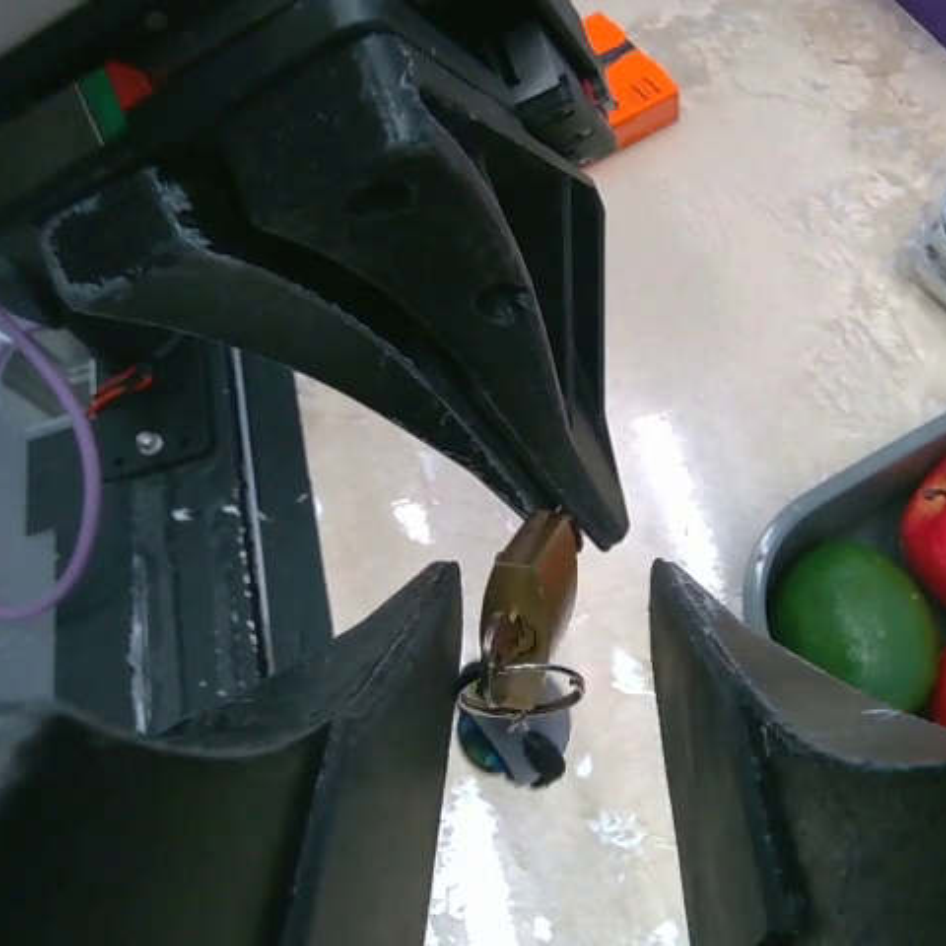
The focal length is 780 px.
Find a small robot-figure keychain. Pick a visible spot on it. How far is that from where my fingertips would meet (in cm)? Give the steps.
Where the fingertips would meet: at (554, 578), depth ≈ 14.9 cm
Small robot-figure keychain: at (517, 698), depth ≈ 13.7 cm
Forward = object depth - fingertip depth = 13.7 - 14.9 = -1.2 cm
Right of the fingertips ≈ -0.6 cm
Down from the fingertips ≈ 2.0 cm
Total distance = sqrt(forward^2 + right^2 + down^2) = sqrt((-1.2)^2 + (-0.6)^2 + 2.0^2) = 2.4 cm
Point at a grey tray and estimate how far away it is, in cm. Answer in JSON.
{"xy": [858, 503], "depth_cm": 35.0}
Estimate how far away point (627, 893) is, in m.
0.339
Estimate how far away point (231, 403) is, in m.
0.470
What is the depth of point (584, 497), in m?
0.163
